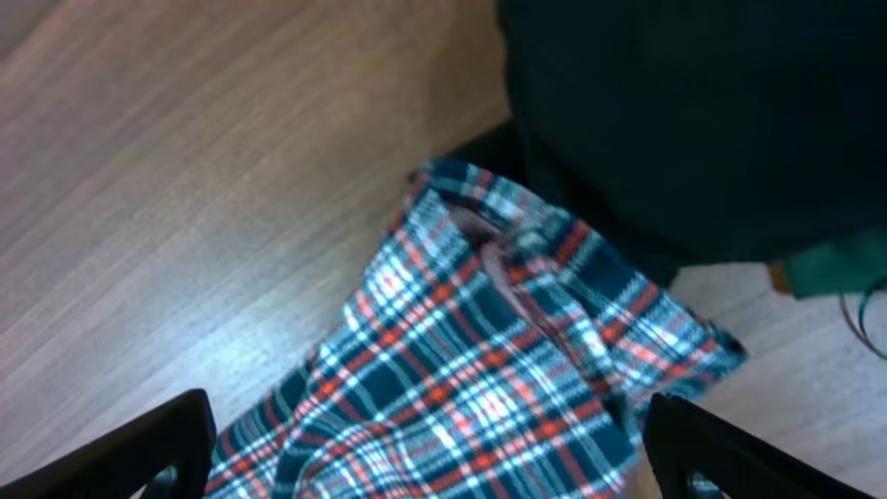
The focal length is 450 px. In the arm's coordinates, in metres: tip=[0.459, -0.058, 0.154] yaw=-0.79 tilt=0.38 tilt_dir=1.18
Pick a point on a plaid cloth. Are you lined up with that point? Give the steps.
Plaid cloth: pixel (491, 368)
Spot straight below the gripper: (473, 318)
Offset right in the image ≈ 0.007 m
Offset up in the image ≈ -0.024 m
Image right, in the arm's axes = (cos(yaw), sin(yaw)) = (cos(-0.79), sin(-0.79)) = (0.704, -0.710)
Image up, in the arm's axes = (-sin(yaw), cos(yaw)) = (0.710, 0.704)
Move = offset right · image right + offset up · image up = 0.007 · (0.704, -0.710) + (-0.024) · (0.710, 0.704) = (-0.012, -0.022) m
New position = tip + move = (0.459, -0.058) + (-0.012, -0.022) = (0.447, -0.080) m
Distance to move = √((-0.012)² + (-0.022)²) = 0.025 m
Lined up (within 0.02 m)? 0.025 ≥ 0.02, so no
